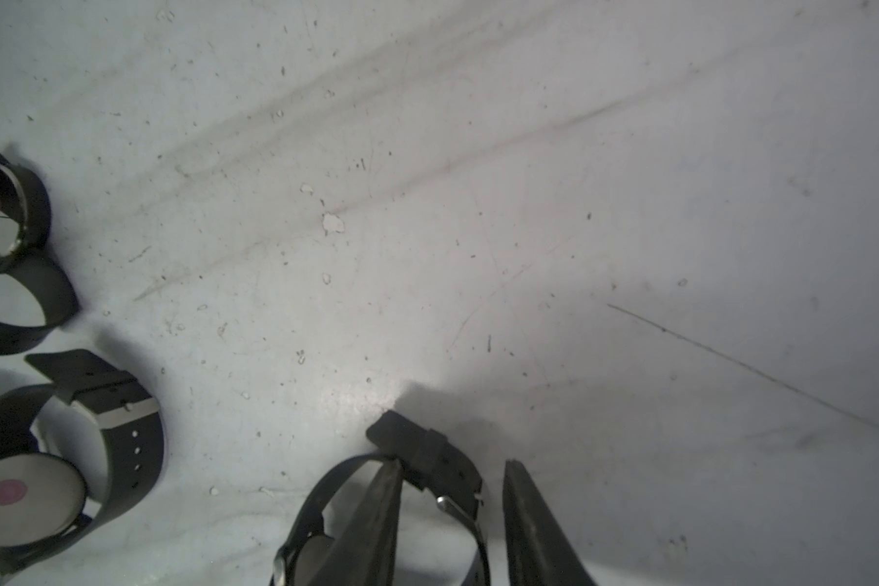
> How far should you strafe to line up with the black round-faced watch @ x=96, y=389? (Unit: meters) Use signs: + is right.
-0.137
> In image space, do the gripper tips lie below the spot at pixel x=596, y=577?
no
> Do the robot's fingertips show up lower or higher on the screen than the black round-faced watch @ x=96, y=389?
lower
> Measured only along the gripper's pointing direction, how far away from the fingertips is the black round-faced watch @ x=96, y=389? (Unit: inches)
1.3
